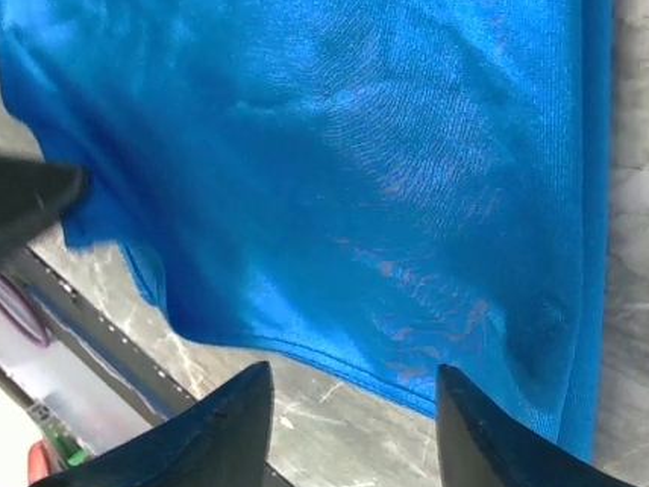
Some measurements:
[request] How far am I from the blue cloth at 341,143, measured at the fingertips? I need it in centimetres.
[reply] 6.4 cm
